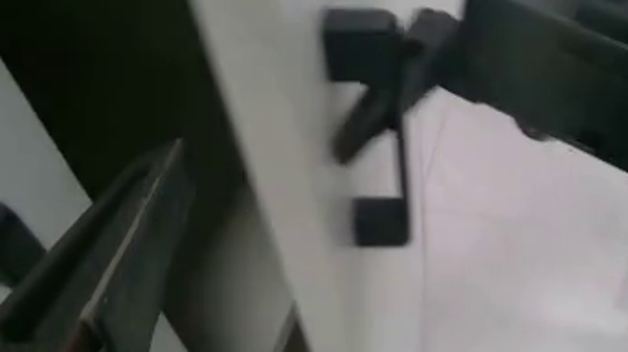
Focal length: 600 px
### I want to know how far point (524,11) is from point (11,175).
Options: 6.8 inches | 4.4 inches
6.8 inches

### I want to know how far point (127,323) is from the camera.
Options: 3.7 inches | 7.7 inches
3.7 inches

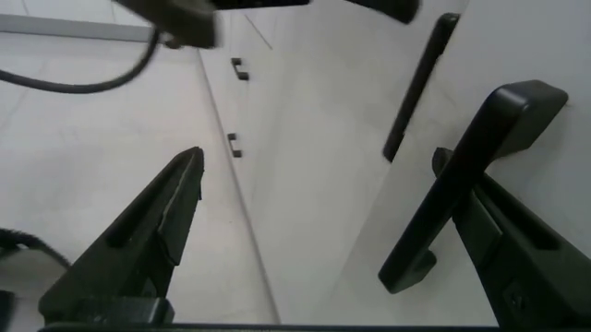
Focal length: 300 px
### I want to know how far point (214,124) is from point (347,148).
Options: 91.8 inches | 196.5 inches | 42.9 inches | 20.0 inches
42.9 inches

### I want to know how far point (153,275) is from the camera.
Options: 12.0 inches | 3.3 inches | 6.3 inches
3.3 inches

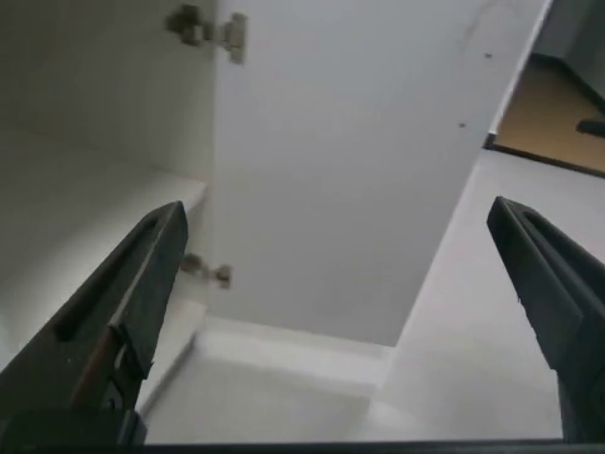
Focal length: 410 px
### I want to know how far point (516,116) is from point (362,43).
Options: 214.3 inches | 77.9 inches | 129.2 inches | 355.4 inches
77.9 inches

### I want to know how far point (424,138) is from the camera.
Options: 39.4 inches | 67.5 inches | 115.4 inches | 23.0 inches
23.0 inches

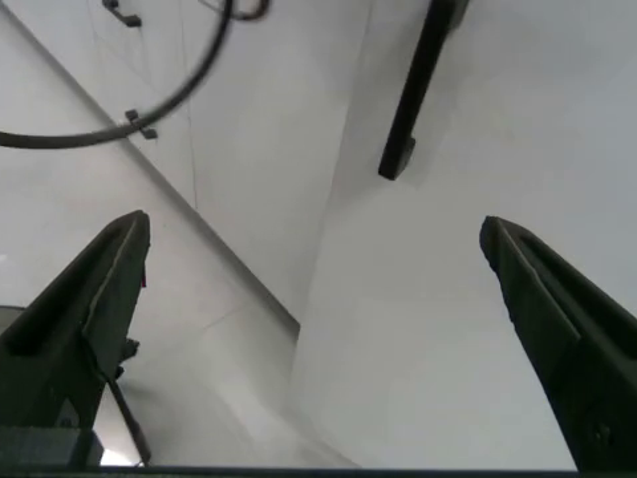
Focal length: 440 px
### I want to know how far point (252,141) is from point (84,207).
Options: 11.7 inches | 24.1 inches | 49.5 inches | 101.6 inches
24.1 inches

### I want to know how far point (183,230) is from the camera.
Options: 6.9 inches | 21.7 inches | 12.3 inches | 38.5 inches
38.5 inches

